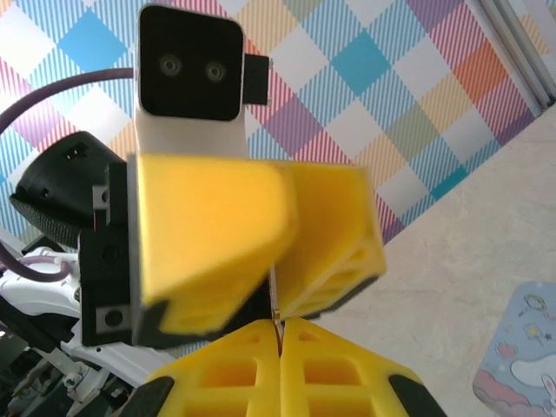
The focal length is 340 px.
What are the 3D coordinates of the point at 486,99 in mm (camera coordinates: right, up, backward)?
(440, 228, -698)

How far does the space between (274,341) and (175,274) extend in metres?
0.027

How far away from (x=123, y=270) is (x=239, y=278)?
7.1cm

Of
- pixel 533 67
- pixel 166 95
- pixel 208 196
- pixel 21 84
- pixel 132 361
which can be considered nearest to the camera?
pixel 208 196

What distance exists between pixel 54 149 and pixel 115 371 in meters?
0.348

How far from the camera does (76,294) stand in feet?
0.953

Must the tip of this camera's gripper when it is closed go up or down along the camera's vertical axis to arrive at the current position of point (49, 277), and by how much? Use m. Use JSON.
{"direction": "down", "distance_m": 0.025}

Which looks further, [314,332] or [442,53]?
[442,53]

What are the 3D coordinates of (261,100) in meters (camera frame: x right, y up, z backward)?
(-0.006, 0.051, -0.160)

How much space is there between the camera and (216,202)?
70mm

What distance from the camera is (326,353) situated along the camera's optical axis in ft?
0.236

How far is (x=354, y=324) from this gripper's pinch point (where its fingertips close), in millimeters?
536

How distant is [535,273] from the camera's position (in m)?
0.420

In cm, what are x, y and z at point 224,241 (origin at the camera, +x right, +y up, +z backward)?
(-1.0, -0.6, -6.8)

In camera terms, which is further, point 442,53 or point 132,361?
point 442,53

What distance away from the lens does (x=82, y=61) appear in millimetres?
608

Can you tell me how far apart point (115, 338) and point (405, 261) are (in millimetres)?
569

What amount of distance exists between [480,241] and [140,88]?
0.543 metres

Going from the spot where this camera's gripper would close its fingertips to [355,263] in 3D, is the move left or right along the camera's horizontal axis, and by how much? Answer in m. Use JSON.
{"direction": "right", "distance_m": 0.020}

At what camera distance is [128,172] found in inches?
4.65

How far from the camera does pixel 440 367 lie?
42.0 cm

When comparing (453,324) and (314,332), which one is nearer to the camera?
(314,332)

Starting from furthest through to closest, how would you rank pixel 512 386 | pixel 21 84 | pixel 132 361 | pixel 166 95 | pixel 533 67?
1. pixel 533 67
2. pixel 21 84
3. pixel 132 361
4. pixel 512 386
5. pixel 166 95

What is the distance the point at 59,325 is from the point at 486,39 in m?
0.862

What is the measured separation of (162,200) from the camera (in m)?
0.074

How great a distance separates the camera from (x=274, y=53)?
25.01 inches

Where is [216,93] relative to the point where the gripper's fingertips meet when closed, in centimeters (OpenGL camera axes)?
(-2.6, 8.5, -5.4)
